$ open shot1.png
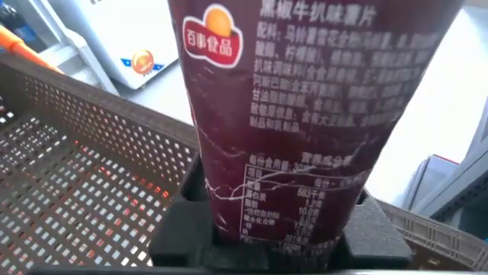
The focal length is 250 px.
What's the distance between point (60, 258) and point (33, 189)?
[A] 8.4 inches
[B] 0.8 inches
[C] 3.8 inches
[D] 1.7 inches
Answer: C
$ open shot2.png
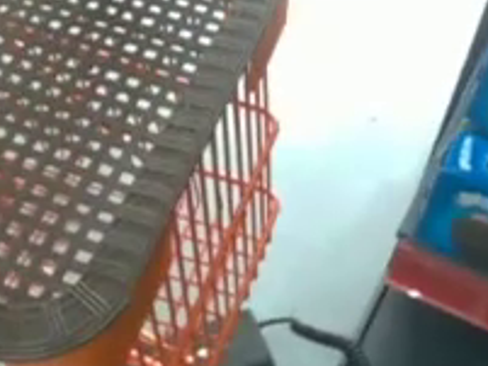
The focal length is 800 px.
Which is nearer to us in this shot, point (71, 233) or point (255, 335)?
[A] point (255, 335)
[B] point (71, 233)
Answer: B
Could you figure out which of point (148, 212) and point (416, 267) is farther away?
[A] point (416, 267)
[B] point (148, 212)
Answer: A
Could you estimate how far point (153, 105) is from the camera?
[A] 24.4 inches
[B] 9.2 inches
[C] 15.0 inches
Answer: C
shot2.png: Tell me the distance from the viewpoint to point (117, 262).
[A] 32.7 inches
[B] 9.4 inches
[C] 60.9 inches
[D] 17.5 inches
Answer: B
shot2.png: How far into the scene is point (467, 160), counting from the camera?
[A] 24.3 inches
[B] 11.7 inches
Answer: A
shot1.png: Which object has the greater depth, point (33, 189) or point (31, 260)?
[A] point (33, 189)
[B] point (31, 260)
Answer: A
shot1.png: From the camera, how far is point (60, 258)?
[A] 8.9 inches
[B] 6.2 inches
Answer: A
